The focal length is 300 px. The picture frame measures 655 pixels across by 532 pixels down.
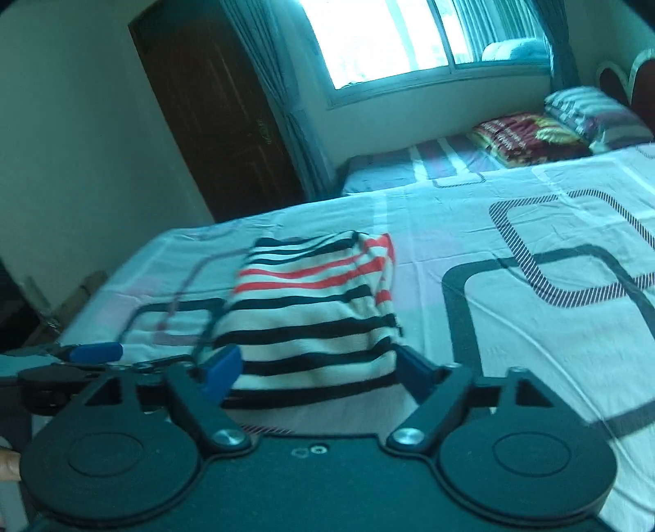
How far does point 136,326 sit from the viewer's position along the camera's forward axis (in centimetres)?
51.1

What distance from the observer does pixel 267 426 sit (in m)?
0.287

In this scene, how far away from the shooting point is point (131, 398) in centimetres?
6.7

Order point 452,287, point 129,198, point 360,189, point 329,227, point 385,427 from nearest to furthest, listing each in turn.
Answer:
point 385,427 → point 452,287 → point 329,227 → point 360,189 → point 129,198

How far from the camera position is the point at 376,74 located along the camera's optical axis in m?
1.711

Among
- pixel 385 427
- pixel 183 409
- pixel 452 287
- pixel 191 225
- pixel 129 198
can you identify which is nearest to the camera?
pixel 183 409

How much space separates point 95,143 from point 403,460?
215.2 centimetres

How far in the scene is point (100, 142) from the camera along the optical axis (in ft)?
4.666

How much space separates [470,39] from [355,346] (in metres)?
2.967

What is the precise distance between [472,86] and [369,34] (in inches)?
30.10

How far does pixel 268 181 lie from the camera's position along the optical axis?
2.148 metres

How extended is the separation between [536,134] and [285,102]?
1.445m

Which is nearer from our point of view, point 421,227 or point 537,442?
point 537,442

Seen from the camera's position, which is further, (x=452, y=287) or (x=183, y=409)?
(x=452, y=287)

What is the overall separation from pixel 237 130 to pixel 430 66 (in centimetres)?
142.5

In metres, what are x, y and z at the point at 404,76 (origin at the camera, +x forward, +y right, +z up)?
(1.567, 0.525, 1.275)

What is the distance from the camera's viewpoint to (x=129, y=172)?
167.7cm

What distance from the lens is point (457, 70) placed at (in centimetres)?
146.4

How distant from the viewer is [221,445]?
0.178ft

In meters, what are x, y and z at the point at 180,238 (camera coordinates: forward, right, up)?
(0.782, -0.391, 0.112)

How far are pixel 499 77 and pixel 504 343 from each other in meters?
2.013

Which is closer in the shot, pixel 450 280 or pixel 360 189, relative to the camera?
pixel 450 280

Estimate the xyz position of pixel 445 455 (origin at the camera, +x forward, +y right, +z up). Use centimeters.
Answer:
(5.0, 2.5, -3.5)
